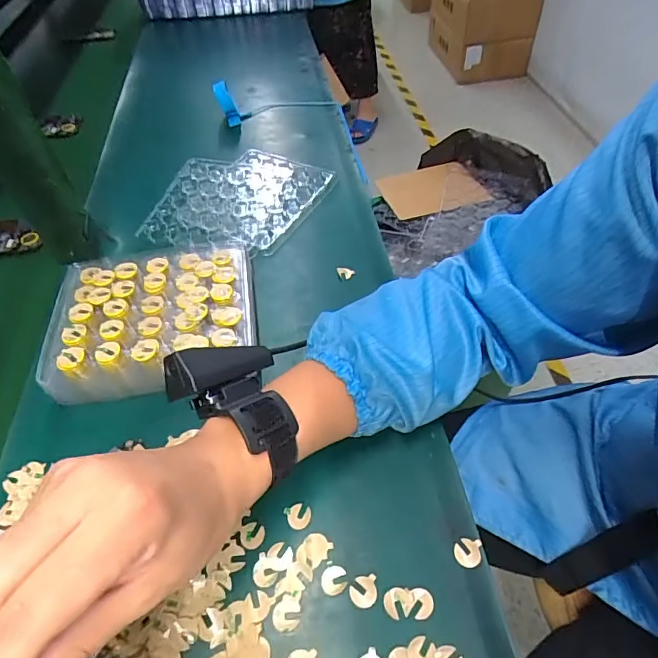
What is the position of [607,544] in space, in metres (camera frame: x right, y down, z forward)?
(0.256, 0.198, 0.416)

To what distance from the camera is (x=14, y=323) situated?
0.54 m

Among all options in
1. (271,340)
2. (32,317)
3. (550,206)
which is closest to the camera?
(550,206)

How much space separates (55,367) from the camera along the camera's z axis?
14.28 inches

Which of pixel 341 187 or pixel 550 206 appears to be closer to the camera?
pixel 550 206

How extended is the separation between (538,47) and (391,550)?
6.067ft

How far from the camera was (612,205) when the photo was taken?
252mm

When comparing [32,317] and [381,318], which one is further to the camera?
[32,317]

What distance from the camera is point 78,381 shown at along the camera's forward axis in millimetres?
365

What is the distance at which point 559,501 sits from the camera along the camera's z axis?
18.34 inches

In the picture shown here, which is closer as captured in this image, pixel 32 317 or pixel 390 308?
pixel 390 308

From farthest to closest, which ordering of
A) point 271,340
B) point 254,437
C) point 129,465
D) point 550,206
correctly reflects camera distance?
point 271,340 > point 550,206 > point 254,437 > point 129,465

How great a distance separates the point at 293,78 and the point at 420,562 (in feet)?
2.72

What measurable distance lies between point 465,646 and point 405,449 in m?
0.13

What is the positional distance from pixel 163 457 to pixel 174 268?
0.811 feet

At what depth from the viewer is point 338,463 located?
353 millimetres

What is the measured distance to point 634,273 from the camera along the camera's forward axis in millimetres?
259

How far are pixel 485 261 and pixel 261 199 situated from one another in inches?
12.60

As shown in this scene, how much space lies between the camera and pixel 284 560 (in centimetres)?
30.9

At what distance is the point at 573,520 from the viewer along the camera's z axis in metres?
0.46

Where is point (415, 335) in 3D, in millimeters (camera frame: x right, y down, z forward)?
(64, 4, 335)

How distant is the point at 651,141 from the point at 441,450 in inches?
9.59

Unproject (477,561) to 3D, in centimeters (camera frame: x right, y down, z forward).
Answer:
(9.9, 15.6, 30.3)
